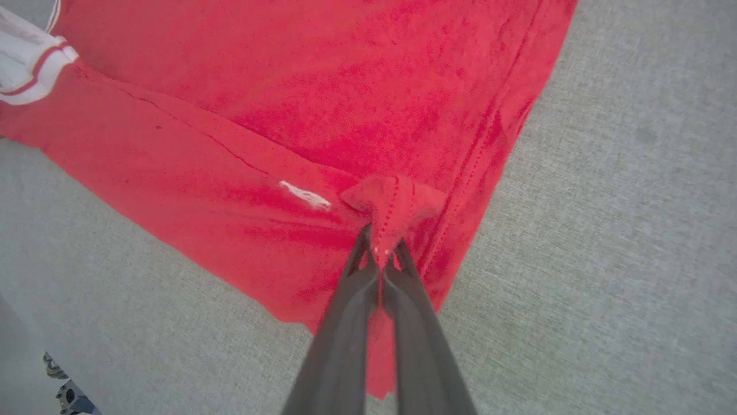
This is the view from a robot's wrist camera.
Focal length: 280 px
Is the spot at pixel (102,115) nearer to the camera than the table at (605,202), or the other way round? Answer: The table at (605,202)
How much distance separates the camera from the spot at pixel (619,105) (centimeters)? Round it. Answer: Around 13 cm
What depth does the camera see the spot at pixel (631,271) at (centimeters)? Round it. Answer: Around 11 cm
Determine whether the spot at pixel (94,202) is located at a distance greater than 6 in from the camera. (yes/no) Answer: Yes
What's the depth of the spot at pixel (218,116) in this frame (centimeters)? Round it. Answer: Around 17 cm
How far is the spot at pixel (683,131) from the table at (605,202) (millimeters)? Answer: Around 49 mm
